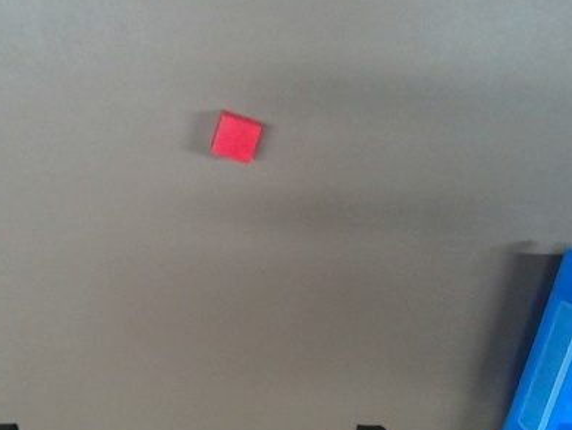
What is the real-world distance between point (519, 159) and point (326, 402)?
1.033 feet

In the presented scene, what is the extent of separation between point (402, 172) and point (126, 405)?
37.2 cm

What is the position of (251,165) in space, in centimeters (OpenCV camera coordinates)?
(-3.3, -4.6, 53.0)

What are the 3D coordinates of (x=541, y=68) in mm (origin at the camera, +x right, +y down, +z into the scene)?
(227, -130, 542)

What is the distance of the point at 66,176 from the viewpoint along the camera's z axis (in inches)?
19.96

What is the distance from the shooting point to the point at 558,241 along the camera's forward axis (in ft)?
1.950

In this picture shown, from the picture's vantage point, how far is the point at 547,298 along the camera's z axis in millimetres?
612

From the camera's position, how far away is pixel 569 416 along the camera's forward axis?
66.7cm

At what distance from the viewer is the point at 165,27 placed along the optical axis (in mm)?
485

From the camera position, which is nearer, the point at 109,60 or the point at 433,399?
the point at 109,60

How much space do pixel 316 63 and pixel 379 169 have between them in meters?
0.114

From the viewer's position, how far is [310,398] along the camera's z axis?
0.612 metres

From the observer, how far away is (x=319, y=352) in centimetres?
59.7

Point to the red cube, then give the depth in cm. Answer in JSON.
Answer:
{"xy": [238, 137], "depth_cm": 49.7}

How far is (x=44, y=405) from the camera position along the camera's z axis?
0.572m

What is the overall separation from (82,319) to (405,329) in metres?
0.332

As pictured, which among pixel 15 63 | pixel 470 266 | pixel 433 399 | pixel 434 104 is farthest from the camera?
pixel 433 399

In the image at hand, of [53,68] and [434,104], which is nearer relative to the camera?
[53,68]
